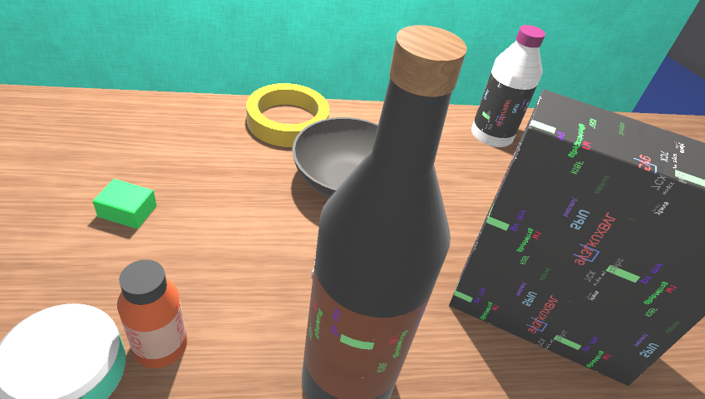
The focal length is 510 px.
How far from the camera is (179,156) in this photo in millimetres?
590

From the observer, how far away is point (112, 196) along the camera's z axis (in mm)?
501

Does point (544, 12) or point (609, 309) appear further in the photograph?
point (544, 12)

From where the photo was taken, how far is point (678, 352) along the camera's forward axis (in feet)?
1.587

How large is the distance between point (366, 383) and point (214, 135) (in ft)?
1.263

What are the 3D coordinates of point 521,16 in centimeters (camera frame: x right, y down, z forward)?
(32.1, -34.8, 97.7)

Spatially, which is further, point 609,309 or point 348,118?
point 348,118

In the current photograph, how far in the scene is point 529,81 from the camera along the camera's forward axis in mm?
611

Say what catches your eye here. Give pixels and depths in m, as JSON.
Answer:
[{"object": "bottle", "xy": [384, 231], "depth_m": 0.259}, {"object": "block", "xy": [125, 203], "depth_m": 0.497}, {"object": "box", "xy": [593, 239], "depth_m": 0.374}]

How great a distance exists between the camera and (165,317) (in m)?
0.371

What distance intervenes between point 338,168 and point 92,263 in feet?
0.904

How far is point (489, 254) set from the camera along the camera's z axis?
0.426m

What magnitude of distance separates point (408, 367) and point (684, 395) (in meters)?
0.246

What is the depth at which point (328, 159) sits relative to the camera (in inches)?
24.07

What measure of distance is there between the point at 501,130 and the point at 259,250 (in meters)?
0.351

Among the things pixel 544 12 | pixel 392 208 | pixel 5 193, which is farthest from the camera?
pixel 544 12

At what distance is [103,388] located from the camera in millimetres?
375

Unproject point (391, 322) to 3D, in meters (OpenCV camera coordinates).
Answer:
(0.023, 0.071, 0.299)
